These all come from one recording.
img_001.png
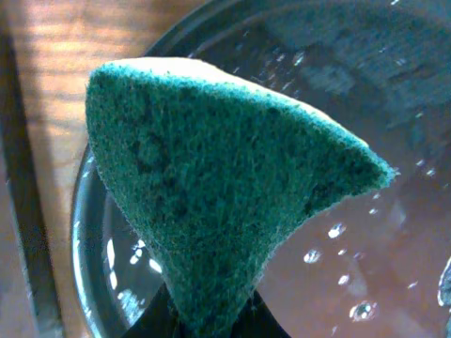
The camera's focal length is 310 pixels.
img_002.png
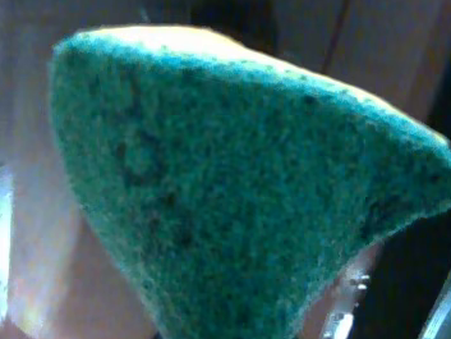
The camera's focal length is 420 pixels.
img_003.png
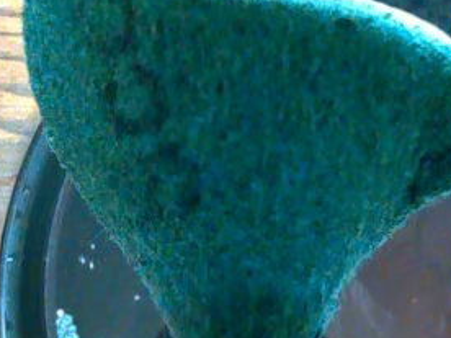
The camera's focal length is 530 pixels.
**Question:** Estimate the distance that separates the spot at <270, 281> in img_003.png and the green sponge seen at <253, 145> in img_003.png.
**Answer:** 0.6 inches

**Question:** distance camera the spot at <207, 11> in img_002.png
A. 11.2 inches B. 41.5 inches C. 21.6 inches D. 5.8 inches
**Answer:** D

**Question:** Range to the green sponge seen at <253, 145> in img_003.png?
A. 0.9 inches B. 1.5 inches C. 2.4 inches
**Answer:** C

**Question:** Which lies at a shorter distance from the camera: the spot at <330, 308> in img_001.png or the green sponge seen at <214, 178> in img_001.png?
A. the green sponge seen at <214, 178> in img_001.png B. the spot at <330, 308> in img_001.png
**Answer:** A

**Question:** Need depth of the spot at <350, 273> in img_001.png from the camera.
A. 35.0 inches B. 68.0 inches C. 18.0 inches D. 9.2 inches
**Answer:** D

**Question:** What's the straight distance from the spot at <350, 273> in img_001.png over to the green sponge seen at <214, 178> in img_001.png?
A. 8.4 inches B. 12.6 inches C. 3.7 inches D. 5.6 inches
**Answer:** A

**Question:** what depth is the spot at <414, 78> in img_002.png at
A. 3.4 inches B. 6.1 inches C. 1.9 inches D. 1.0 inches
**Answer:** B

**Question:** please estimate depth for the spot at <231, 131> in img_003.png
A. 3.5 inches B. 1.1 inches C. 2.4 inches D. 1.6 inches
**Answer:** C

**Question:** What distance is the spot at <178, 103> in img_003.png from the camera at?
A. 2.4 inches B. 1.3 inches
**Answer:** A

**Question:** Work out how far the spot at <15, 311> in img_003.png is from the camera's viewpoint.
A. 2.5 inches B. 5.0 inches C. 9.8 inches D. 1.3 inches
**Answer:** C

